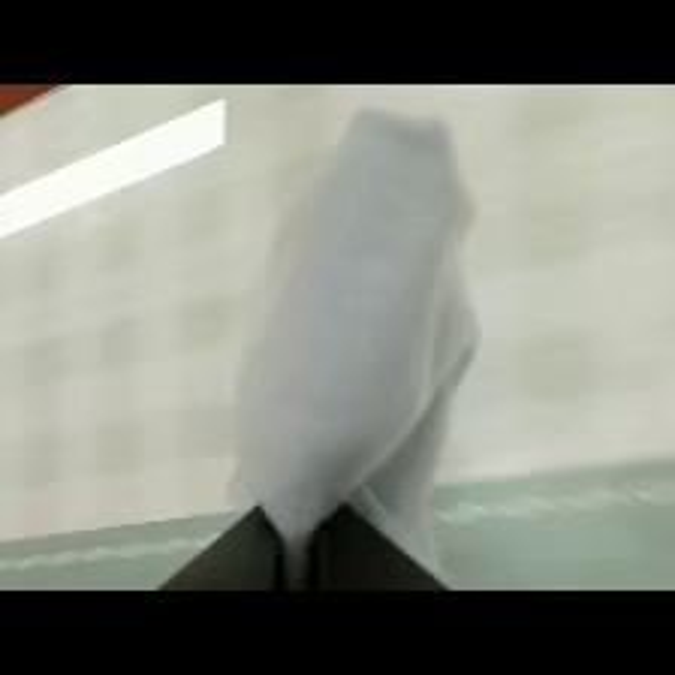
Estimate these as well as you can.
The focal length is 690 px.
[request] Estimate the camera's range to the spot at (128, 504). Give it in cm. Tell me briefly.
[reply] Measured from the camera, the spot at (128, 504) is 50.4cm away.
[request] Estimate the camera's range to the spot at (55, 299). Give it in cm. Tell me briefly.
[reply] Measured from the camera, the spot at (55, 299) is 56.1cm away.
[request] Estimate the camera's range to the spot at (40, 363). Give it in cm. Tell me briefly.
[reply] Measured from the camera, the spot at (40, 363) is 56.1cm away.
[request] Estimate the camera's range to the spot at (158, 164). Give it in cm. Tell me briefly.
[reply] Measured from the camera, the spot at (158, 164) is 52.1cm away.
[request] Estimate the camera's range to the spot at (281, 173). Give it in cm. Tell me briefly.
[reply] Measured from the camera, the spot at (281, 173) is 46.4cm away.
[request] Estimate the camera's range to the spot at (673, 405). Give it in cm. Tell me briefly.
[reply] Measured from the camera, the spot at (673, 405) is 34.4cm away.
